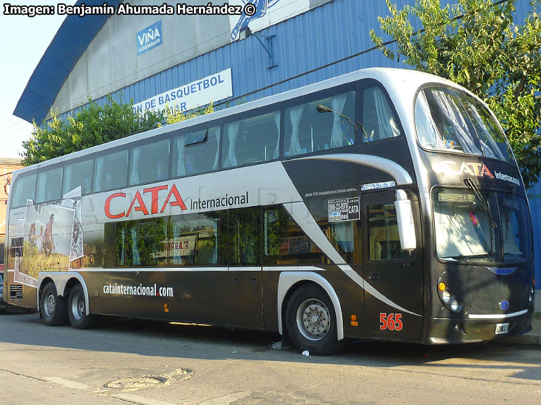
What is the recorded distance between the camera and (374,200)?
338 inches

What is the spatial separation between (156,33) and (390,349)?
2481 cm

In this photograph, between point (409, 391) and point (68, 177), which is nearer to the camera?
point (409, 391)

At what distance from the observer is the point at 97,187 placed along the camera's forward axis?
1412 cm

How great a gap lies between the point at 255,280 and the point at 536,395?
508 cm

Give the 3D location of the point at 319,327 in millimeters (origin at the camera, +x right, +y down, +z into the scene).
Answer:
(730, 1858, 9359)

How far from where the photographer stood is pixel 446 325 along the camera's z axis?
7891mm

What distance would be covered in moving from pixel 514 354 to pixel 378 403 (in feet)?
12.2

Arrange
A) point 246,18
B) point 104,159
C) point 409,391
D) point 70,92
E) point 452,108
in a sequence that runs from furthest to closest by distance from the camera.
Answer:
point 70,92
point 246,18
point 104,159
point 452,108
point 409,391

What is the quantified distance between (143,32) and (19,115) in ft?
40.3

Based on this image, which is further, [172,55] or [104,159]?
[172,55]

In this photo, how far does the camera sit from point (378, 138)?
28.5 ft

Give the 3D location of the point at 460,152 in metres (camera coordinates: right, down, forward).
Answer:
(2.59, -0.68, 8.54)

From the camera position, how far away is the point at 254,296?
10328 mm

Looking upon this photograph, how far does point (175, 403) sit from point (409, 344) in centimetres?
511

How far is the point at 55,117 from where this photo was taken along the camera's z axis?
1003 inches

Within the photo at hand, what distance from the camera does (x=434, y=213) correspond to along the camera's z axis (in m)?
8.05

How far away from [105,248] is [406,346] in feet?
23.1

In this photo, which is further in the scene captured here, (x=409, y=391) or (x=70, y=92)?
(x=70, y=92)

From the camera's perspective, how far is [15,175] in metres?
17.6

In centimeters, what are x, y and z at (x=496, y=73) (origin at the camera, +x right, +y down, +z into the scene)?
(409, -234, 1136)

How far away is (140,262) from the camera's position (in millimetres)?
12883

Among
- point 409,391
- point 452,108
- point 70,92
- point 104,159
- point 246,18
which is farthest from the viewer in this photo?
point 70,92
